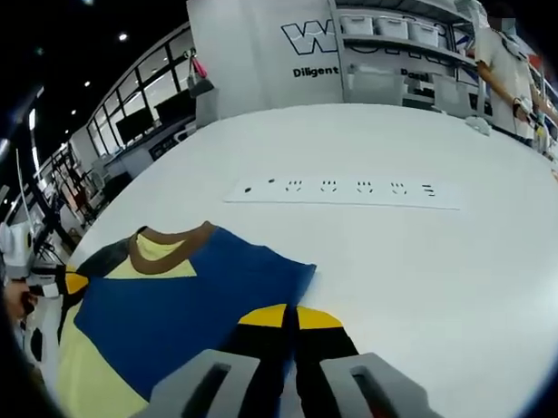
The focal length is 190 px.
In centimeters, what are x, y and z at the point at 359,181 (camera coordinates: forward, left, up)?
(21.5, -9.7, 3.4)

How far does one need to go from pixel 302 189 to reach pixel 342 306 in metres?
0.146

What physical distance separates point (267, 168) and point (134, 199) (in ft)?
1.051

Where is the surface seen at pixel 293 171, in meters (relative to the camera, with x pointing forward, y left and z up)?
(0.263, -0.020, 0.052)

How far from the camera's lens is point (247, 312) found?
11.8 cm

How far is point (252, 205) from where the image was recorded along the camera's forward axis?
222mm

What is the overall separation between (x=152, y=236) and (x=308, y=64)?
7.784 feet

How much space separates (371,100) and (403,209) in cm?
152.1

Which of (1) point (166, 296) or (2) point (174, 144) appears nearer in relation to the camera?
(1) point (166, 296)

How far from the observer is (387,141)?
296mm

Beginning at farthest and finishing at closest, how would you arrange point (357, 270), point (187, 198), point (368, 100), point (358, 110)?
point (368, 100) > point (358, 110) > point (187, 198) > point (357, 270)

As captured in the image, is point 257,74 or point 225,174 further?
point 257,74

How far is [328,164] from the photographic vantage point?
0.859 feet

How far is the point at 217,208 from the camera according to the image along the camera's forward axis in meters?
0.234

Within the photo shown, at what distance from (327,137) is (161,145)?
1927mm

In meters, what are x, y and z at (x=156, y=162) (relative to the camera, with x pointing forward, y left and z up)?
(0.535, 0.411, 0.160)

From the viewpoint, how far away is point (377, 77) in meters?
1.138

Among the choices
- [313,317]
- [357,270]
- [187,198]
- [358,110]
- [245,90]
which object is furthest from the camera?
[245,90]

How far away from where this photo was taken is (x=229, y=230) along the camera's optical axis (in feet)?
0.641

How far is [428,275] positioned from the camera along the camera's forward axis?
108 mm

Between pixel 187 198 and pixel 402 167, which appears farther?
pixel 187 198

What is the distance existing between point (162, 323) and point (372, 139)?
405mm

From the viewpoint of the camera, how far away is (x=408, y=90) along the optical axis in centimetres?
127.5
